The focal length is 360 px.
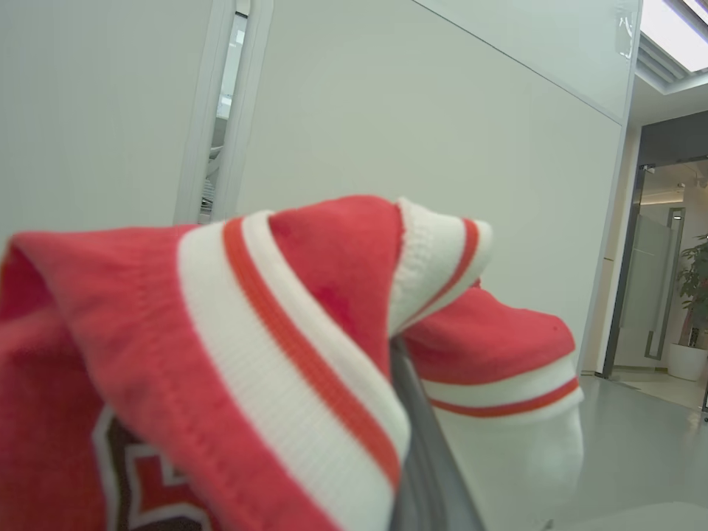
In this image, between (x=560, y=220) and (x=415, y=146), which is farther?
(x=560, y=220)

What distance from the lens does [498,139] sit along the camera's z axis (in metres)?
0.803

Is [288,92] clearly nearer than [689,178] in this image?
Yes

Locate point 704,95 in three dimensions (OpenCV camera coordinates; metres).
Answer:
(3.053, -1.481, 3.070)

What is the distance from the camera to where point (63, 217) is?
481mm

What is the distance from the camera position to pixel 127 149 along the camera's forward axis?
508 millimetres

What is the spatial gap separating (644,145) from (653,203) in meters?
0.650

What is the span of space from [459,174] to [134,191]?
1.982ft

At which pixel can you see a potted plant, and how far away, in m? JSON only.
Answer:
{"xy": [704, 295], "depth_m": 3.571}

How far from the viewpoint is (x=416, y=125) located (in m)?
0.707

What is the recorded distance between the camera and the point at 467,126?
76.3 centimetres

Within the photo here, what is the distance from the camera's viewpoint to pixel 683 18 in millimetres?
2370

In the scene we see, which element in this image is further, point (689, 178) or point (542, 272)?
point (689, 178)

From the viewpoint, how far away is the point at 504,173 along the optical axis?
0.818 meters

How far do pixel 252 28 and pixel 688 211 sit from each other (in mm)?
4861

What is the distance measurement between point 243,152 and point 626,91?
1083 millimetres

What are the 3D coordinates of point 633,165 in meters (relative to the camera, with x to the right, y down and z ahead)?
(2.937, -1.048, 3.791)

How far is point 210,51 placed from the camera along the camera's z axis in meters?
0.537
